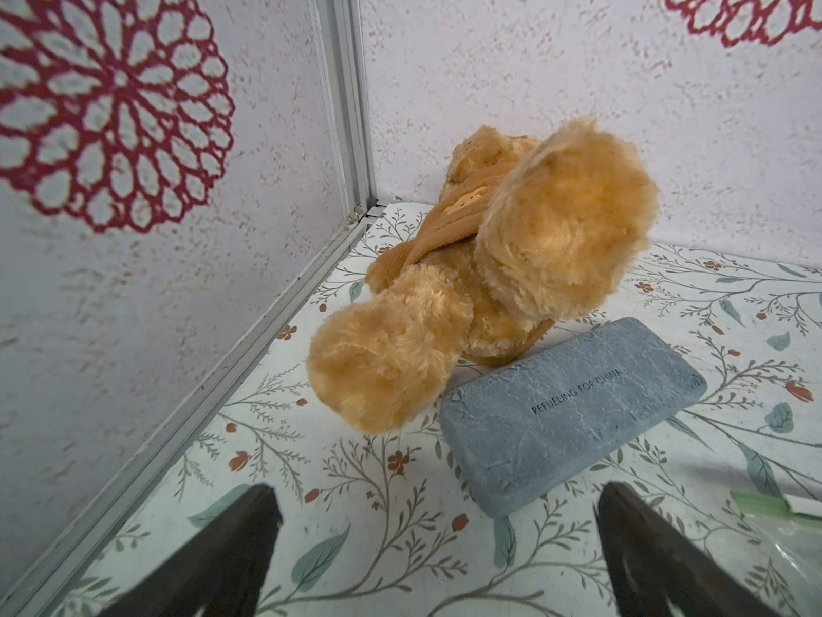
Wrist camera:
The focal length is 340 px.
1. How far to the left or right of where the gripper is pointing is the tan teddy bear? A rough figure will do. Spell it out.
Right: three centimetres.
2. From the hand camera, give the tan teddy bear's vertical offset from the gripper centerline. A rough figure will do. Spell it out.
Up: five centimetres.
3. fingertips—the grey case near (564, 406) distance? A rough figure will do. Spell it out.
Thirteen centimetres.
4. Quick one: depth of the tan teddy bear? A rough figure will do. Spell it out.
Twelve centimetres.
